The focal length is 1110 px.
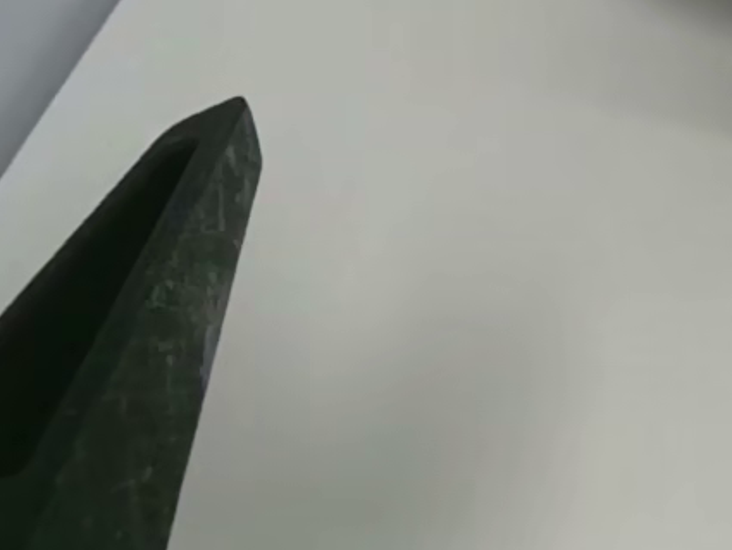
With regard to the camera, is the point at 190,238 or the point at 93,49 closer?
the point at 190,238

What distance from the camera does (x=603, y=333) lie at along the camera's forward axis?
0.337 meters

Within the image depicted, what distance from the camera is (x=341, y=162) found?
0.385 meters

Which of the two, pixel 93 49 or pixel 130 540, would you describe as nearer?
pixel 130 540

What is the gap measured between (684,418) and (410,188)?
0.119 metres

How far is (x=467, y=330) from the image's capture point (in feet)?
1.132

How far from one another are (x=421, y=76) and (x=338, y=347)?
0.354 feet

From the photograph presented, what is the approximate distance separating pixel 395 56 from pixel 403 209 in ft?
0.219

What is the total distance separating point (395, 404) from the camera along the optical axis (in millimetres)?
338

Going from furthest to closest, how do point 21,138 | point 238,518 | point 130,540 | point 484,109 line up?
point 21,138 → point 484,109 → point 238,518 → point 130,540

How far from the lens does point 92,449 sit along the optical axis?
0.084m

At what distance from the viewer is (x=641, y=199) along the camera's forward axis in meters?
0.357

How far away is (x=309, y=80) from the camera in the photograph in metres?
0.405

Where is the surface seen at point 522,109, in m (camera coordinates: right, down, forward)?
(0.055, -0.058, 0.384)

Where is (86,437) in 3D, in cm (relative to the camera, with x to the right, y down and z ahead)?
(-1.9, 1.1, 8.3)

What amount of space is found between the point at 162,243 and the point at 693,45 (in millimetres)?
326

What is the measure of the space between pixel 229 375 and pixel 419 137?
10.2cm

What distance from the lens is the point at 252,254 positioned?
1.223 ft

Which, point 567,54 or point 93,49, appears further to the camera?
point 93,49

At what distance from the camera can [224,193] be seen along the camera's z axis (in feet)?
0.380

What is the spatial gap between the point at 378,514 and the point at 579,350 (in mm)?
75

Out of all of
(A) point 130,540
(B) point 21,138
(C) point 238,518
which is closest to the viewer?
(A) point 130,540

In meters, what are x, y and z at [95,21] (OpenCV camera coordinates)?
(-0.101, -0.098, 0.444)
